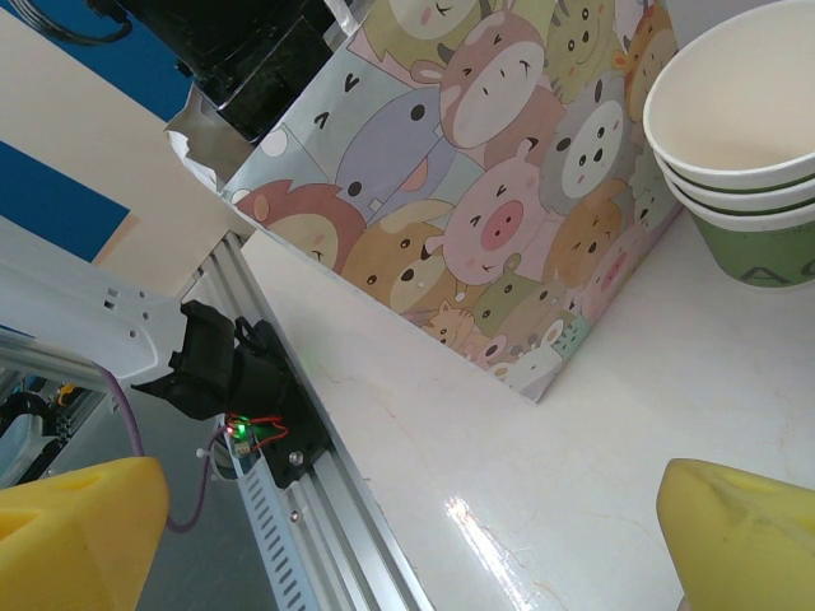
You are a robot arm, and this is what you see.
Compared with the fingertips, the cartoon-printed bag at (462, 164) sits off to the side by 21 mm to the right.
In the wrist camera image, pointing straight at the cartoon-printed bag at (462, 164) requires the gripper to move up.
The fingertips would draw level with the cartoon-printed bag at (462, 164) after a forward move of 142 mm.
